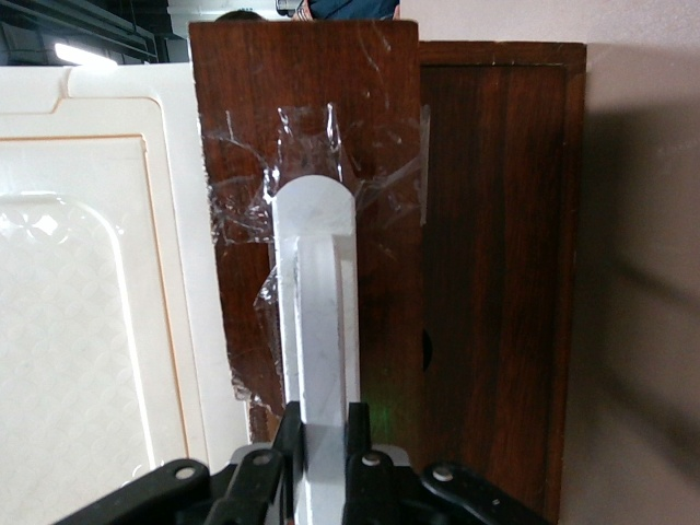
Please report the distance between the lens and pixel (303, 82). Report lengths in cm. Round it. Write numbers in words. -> Sixteen centimetres.
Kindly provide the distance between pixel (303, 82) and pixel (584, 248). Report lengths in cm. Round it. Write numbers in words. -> Nineteen centimetres.
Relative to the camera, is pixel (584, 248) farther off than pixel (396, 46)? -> Yes.
